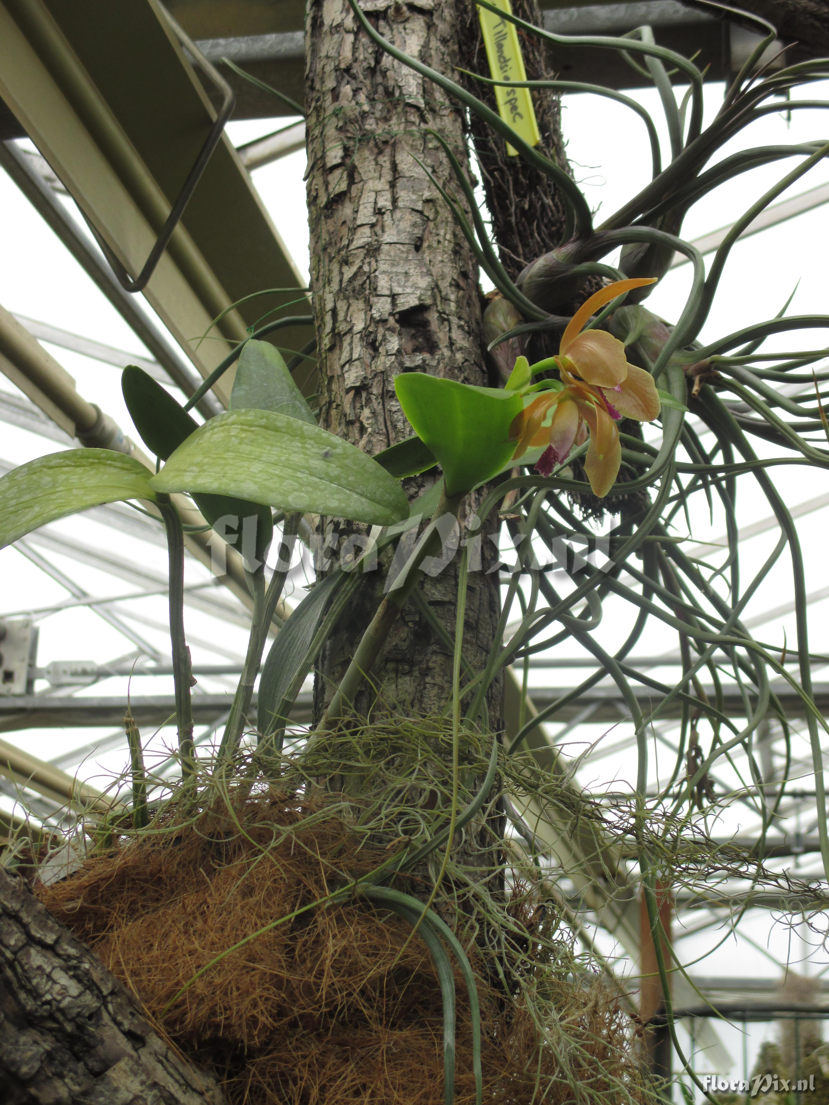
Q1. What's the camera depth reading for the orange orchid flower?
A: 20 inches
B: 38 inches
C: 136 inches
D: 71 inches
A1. A

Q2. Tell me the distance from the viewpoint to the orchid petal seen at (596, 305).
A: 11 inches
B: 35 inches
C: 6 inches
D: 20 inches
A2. D

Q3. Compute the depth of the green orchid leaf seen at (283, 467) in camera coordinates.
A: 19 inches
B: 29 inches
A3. A

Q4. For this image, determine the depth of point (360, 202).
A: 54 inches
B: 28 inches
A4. B

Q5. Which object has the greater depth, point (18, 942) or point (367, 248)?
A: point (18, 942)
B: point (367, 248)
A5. B

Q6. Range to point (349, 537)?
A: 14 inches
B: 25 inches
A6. B

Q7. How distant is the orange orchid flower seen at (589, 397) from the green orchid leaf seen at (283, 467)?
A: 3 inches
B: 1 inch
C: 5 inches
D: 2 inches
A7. C

